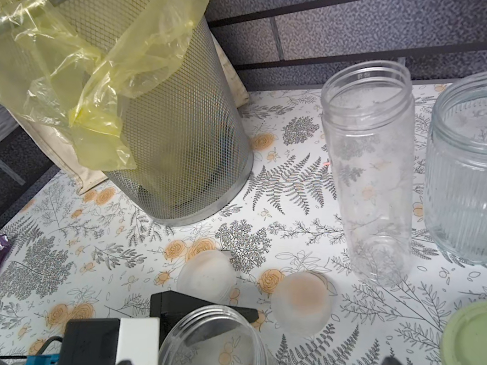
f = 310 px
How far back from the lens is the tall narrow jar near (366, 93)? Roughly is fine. 20 cm
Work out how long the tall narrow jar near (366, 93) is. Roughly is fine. 18 cm
